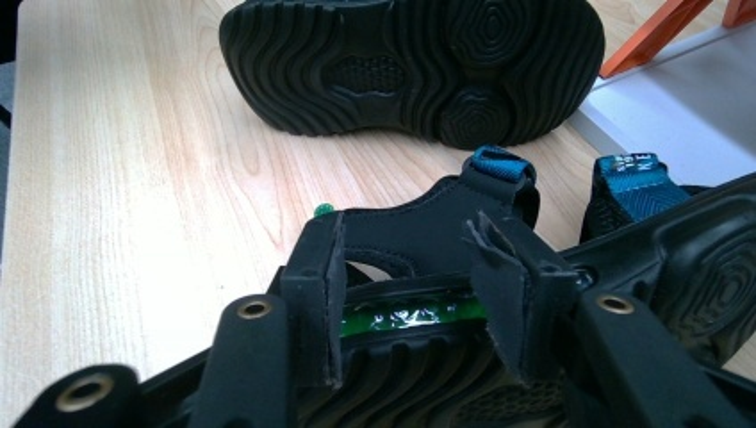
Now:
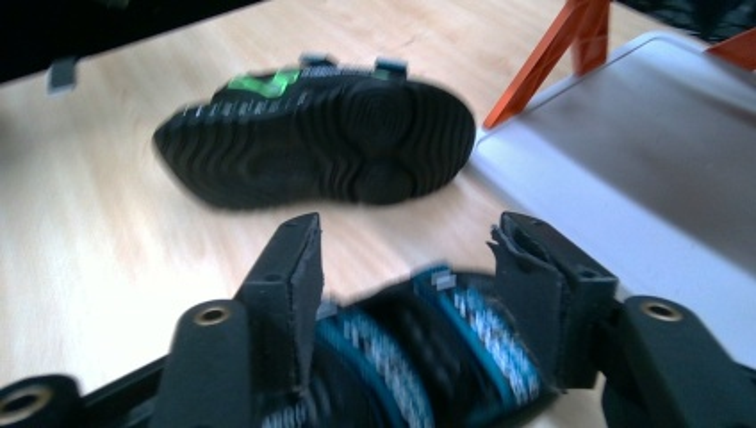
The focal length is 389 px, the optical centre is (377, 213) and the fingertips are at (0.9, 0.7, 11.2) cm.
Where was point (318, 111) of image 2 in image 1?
[420, 4]
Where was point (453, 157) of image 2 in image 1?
[567, 95]
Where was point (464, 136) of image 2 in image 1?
[588, 67]
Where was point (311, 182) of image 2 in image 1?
[391, 104]
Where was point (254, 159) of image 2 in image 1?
[331, 63]
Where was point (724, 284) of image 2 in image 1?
out of view
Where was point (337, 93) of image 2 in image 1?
out of view
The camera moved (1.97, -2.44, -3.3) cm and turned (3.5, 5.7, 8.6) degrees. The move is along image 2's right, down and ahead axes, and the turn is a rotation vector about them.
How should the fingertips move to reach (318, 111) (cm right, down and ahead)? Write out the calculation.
Match in image 1: (420, 4)
Lens distortion: small
With the camera's turn undone = (420, 4) rotated by (-3.5, -5.7, -8.6) degrees = (352, 33)
Parallax in y = 33 - 111 = -78 px
Pixels from centre = 33 - 213 = -180 px
Depth = (focal length * move down - pixels from centre * move ahead) / parallax = (389 * (-2.44) - (-180) * (-3.3)) / (-78) = (-949.16 - 594) / (-78) = -1543.16 / (-78) = 19.8 cm
Right of the camera = (x - centre x) * depth / focal length = (318 - 377) * 19.8 / 389 = -3.0 cm
Down from the camera = (y - centre y) * depth / focal length = (111 - 213) * 19.8 / 389 = -5.2 cm
Offset = (right, down, depth) - fingertips = (-3.0, -5.2, 19.8) - (0.9, 0.7, 11.2) = (-3.9, -5.9, 8.6) cm
Would the fingertips close on that exact spot? no
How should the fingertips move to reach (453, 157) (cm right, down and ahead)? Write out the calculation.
Match in image 1: (567, 95)
Lens distortion: small
With the camera's turn undone = (567, 95) rotated by (-3.5, -5.7, -8.6) degrees = (502, 102)
Parallax in y = 102 - 157 = -55 px
Pixels from centre = 102 - 213 = -111 px
Depth = (focal length * move down - pixels from centre * move ahead) / parallax = (389 * (-2.44) - (-111) * (-3.3)) / (-55) = (-949.16 - 366.3) / (-55) = -1315.46 / (-55) = 23.9 cm
Right of the camera = (x - centre x) * depth / focal length = (453 - 377) * 23.9 / 389 = 4.7 cm
Down from the camera = (y - centre y) * depth / focal length = (157 - 213) * 23.9 / 389 = -3.4 cm
Offset = (right, down, depth) - fingertips = (4.7, -3.4, 23.9) - (0.9, 0.7, 11.2) = (3.8, -4.1, 12.7) cm
Would the fingertips close on that exact spot? no
